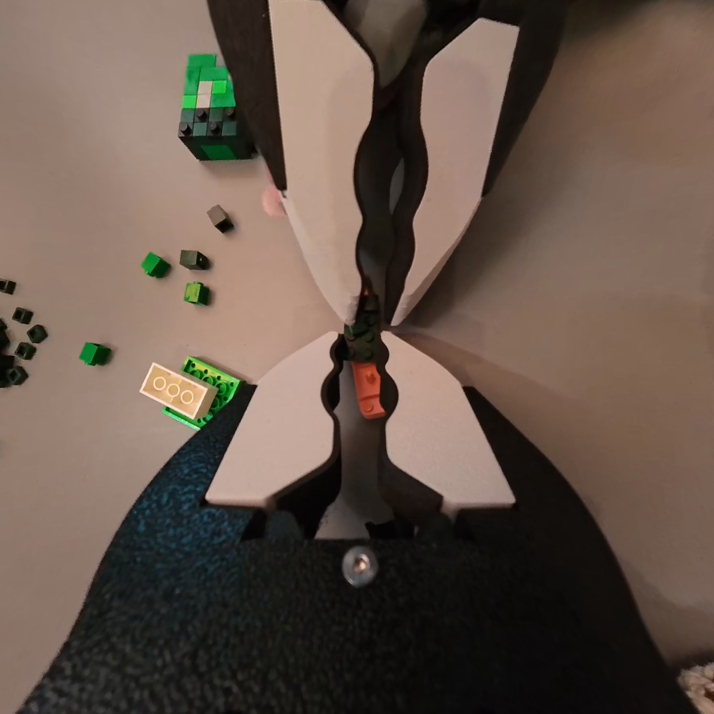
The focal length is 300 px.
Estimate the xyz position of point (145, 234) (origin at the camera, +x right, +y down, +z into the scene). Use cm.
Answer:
(-12.2, -7.1, 17.3)

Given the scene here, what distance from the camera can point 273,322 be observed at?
16.0cm

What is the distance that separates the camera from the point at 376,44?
0.092m

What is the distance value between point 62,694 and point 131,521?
0.023 m

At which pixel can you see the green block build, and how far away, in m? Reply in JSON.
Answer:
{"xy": [210, 108], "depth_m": 0.157}

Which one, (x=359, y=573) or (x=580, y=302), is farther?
(x=580, y=302)

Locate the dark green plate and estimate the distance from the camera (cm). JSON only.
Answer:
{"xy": [361, 336], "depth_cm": 14.3}

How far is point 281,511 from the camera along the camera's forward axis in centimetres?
6.0

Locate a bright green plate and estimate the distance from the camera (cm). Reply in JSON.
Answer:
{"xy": [212, 380], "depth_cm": 15.4}

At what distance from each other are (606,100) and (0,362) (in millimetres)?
351

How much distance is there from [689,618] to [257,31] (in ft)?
0.836

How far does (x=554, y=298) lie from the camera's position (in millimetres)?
144

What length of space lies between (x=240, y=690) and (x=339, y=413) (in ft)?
0.374

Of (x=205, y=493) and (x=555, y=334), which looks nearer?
(x=205, y=493)

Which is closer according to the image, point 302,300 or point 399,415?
point 399,415

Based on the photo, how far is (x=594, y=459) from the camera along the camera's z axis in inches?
5.33

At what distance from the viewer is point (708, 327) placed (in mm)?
135

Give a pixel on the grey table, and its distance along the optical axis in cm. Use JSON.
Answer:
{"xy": [579, 270], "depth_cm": 14.4}

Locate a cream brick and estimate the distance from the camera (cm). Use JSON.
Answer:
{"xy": [177, 390], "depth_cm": 14.7}

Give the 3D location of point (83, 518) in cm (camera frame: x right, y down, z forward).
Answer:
(-14.6, 8.6, 16.0)

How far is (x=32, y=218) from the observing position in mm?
183

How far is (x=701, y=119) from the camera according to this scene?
0.472 feet
